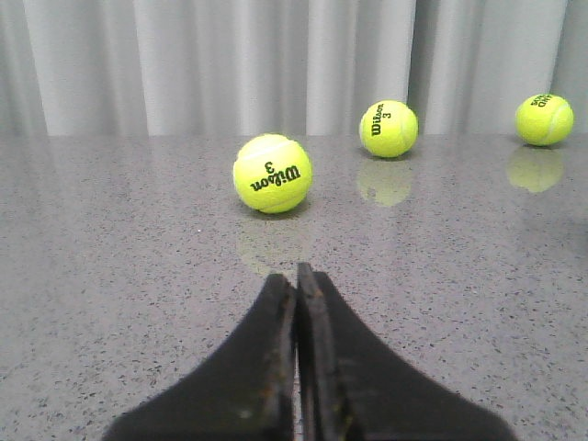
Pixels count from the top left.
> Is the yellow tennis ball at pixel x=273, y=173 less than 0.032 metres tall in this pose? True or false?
False.
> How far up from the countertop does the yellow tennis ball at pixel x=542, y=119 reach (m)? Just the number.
0.06
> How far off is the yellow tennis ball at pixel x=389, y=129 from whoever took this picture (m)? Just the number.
0.51
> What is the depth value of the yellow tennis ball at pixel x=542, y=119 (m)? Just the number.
0.56
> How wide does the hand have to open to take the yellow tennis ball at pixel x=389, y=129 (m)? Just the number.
0.07
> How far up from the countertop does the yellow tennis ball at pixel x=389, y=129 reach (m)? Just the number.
0.06
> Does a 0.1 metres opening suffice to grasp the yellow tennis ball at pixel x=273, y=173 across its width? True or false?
True.
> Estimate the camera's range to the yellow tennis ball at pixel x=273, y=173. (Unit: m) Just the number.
0.36
